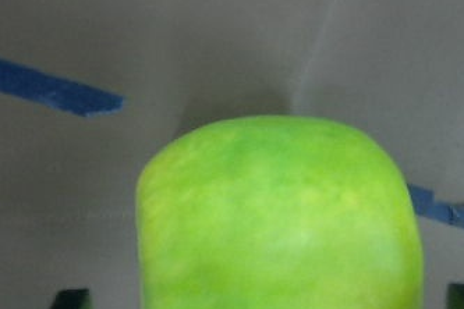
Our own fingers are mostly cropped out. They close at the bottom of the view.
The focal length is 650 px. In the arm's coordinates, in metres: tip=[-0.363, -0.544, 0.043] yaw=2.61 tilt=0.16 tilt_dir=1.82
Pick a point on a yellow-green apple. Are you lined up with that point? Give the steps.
Yellow-green apple: at (279, 281)
Going straight down, the gripper lands at: (265, 306)
Error right in the picture: about 0.001 m
Error up in the picture: about 0.014 m
Picture right, in the arm's axes = (cos(yaw), sin(yaw)) = (cos(2.61), sin(2.61)) = (-0.862, 0.507)
Picture up, in the arm's axes = (-sin(yaw), cos(yaw)) = (-0.507, -0.862)
Move = error right * picture right + error up * picture up = 0.001 * (-0.862, 0.507) + 0.014 * (-0.507, -0.862) = (-0.008, -0.012) m
Goal = tip + move = (-0.363, -0.544) + (-0.008, -0.012) = (-0.371, -0.556) m
Distance to move = sqrt((-0.008)^2 + (-0.012)^2) = 0.014 m
Lined up (within 0.02 m)? 0.014 < 0.02, so yes
